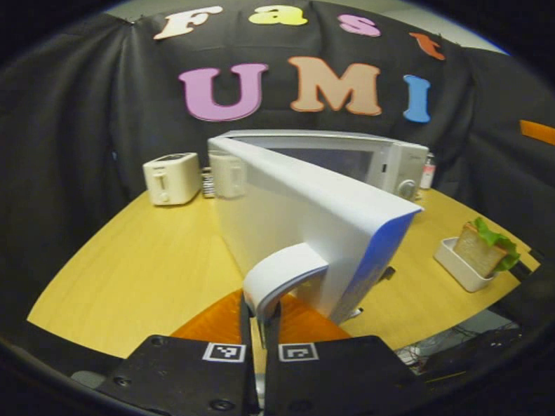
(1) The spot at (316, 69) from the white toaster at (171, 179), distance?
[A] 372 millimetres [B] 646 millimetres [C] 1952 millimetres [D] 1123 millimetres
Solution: B
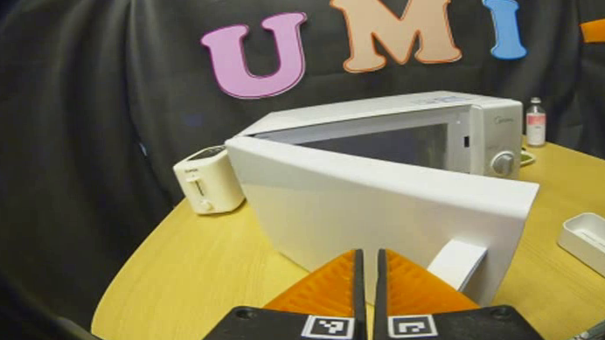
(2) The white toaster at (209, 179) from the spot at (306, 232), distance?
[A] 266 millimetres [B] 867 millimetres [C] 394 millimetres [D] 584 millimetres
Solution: C
